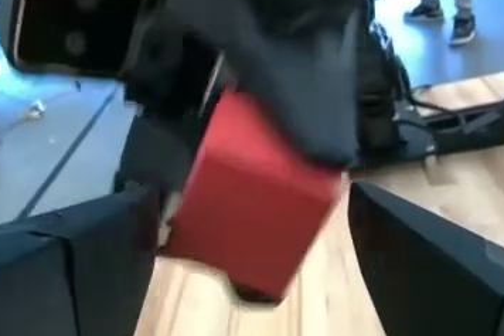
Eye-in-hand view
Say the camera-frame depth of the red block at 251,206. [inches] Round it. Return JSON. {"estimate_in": 4}
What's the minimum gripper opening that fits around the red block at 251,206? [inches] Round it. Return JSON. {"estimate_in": 1}
